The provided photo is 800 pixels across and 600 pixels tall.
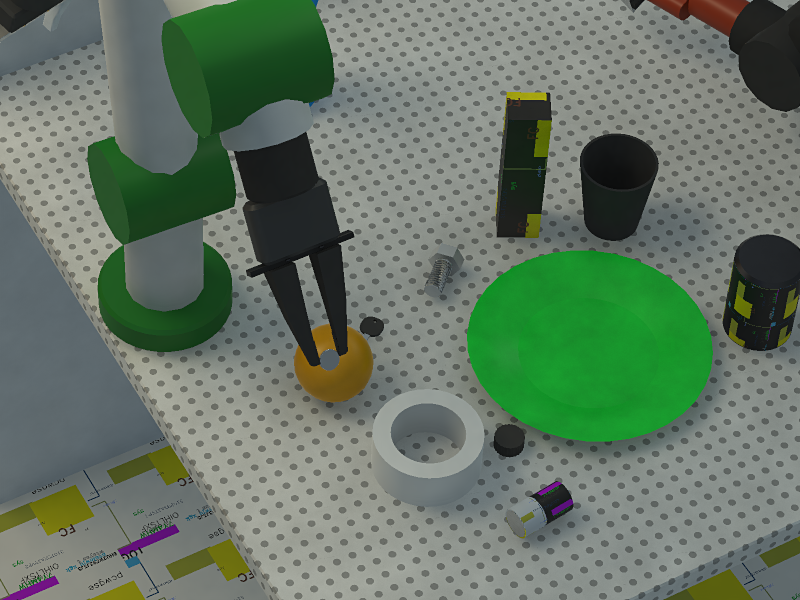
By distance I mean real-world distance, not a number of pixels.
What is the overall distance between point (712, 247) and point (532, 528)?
0.446 m

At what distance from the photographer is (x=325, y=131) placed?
10.918 ft

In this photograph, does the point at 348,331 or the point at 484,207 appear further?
the point at 484,207

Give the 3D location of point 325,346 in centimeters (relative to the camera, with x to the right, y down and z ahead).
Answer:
(-7.6, 4.7, 303.5)

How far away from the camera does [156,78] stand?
2.875 m

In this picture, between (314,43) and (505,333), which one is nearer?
(314,43)

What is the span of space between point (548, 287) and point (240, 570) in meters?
0.877

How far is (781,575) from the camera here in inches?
154.25

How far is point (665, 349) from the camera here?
313.7 centimetres

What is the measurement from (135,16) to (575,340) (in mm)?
623

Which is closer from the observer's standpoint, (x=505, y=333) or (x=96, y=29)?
(x=505, y=333)

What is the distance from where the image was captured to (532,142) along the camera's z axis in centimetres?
312.1

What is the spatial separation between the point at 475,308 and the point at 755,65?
42.0 cm

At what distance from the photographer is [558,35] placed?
3439 millimetres

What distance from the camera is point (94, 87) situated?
3358mm

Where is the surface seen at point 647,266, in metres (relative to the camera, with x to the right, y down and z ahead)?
(0.264, -0.036, 3.194)

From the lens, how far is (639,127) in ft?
10.992
